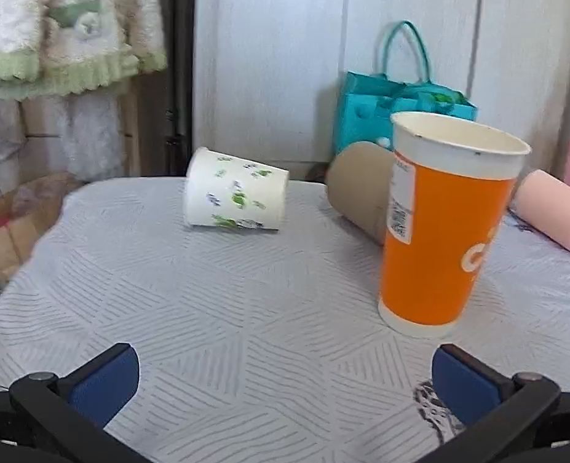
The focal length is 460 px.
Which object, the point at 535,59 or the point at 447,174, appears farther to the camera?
the point at 535,59

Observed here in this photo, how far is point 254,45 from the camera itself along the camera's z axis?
1012 millimetres

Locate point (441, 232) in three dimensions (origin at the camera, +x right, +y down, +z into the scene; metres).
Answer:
(0.090, 0.000, 0.255)

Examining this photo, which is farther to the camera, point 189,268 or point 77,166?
point 77,166

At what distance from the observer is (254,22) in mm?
986

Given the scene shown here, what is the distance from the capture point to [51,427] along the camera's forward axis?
7.0cm

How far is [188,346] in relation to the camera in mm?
273

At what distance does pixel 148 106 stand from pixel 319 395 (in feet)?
3.80

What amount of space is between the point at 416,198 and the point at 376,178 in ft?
0.44

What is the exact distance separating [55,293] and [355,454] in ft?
0.77

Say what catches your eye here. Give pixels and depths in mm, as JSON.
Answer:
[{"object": "white cup", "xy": [235, 198], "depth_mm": 379}, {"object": "tan cup", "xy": [358, 196], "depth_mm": 396}]

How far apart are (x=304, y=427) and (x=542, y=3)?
127.8 centimetres

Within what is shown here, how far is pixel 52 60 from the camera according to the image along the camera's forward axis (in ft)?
2.16

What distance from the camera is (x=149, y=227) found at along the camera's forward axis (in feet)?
1.32

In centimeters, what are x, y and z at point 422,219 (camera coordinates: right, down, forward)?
(7.9, -0.7, 25.7)

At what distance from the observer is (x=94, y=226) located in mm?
392

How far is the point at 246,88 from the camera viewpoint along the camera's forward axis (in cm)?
105.9

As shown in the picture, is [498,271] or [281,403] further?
[498,271]
